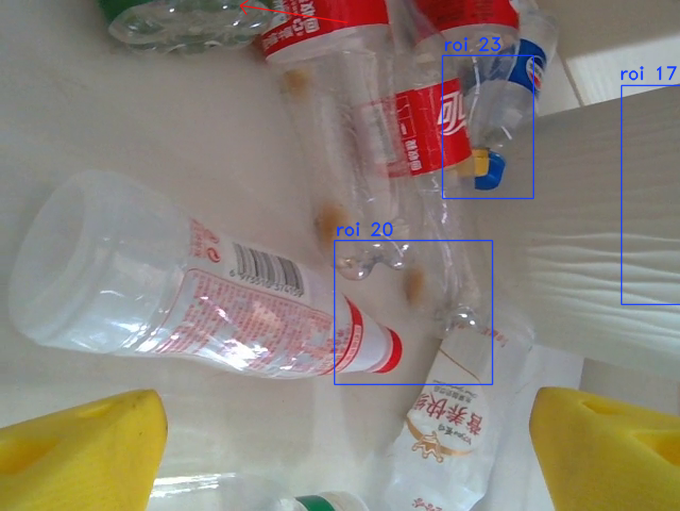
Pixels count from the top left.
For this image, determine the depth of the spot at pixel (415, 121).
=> 228 mm
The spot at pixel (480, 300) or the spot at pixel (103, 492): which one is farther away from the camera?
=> the spot at pixel (480, 300)
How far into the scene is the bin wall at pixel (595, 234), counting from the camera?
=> 285 mm
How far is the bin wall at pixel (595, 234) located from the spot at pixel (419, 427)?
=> 179 mm
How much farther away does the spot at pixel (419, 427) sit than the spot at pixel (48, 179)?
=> 134 mm
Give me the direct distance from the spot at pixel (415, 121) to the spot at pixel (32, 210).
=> 180 mm
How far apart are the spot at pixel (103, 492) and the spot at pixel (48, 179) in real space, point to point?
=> 123 mm
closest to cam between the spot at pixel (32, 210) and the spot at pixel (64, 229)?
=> the spot at pixel (64, 229)
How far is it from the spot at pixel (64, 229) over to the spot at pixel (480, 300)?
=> 238 mm
